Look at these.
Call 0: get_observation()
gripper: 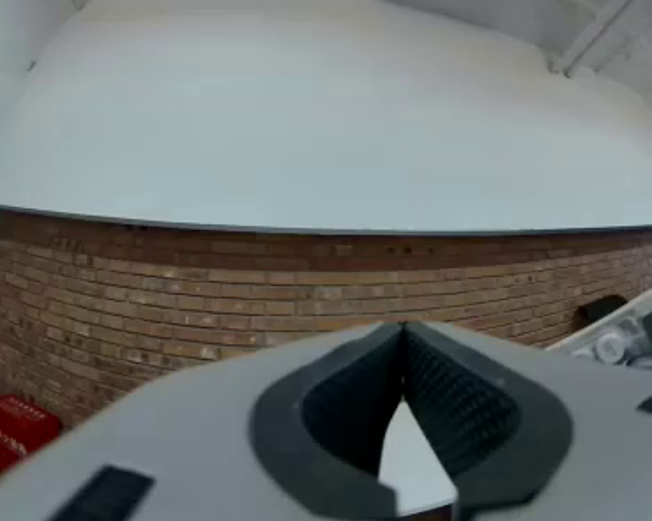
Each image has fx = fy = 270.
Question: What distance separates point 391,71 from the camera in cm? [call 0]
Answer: Measured from the camera, point 391,71 is 111.4 centimetres away.

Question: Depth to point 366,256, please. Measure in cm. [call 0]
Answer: Point 366,256 lies at roughly 110.4 centimetres from the camera.

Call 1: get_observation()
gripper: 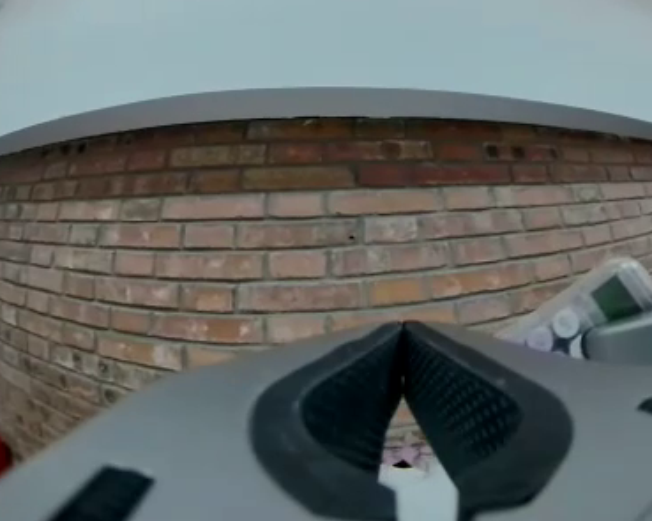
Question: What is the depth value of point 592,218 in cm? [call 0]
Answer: The distance from the camera to point 592,218 is 99.6 centimetres.

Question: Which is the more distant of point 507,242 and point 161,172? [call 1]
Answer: Of point 507,242 and point 161,172, the one with the larger depth is point 161,172.

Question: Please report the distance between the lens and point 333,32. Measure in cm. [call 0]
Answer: The distance between the lens and point 333,32 is 115.3 centimetres.

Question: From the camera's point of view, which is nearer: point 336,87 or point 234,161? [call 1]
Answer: Out of point 336,87 and point 234,161, closest to the camera is point 336,87.

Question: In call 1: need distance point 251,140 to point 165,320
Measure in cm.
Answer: The distance of point 251,140 from point 165,320 is about 40.5 centimetres.

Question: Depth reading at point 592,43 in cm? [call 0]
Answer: Point 592,43 sits 89.1 centimetres from the camera.

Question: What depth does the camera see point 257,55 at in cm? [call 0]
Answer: Point 257,55 appears at a camera distance of 111.2 centimetres.

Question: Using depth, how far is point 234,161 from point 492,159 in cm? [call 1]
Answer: A string stretched from point 234,161 to point 492,159 would measure 57.2 centimetres.

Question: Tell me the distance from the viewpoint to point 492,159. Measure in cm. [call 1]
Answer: Point 492,159 sits 48.7 centimetres from the camera.

